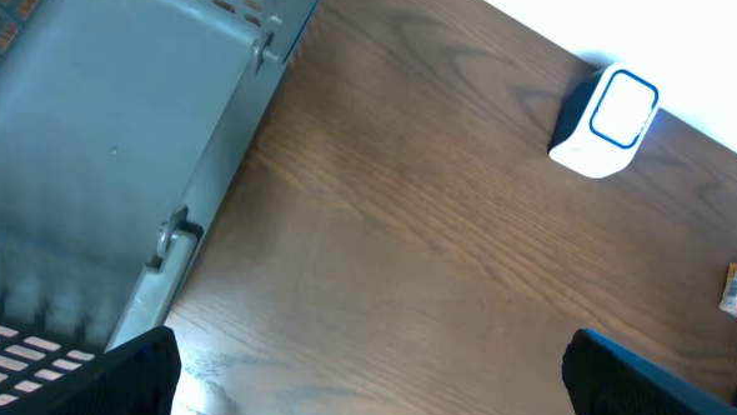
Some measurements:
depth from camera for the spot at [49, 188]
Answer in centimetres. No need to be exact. The camera is 42 cm from the spot at [49, 188].
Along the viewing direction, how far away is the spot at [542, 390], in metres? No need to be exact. Estimated at 0.52 m.
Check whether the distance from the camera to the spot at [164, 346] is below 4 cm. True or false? False
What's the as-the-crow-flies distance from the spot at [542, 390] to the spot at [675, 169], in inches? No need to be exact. The distance is about 16 in.
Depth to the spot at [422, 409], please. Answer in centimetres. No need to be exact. The depth is 48 cm.
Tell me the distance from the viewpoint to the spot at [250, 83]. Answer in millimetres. It's about 302 mm away.
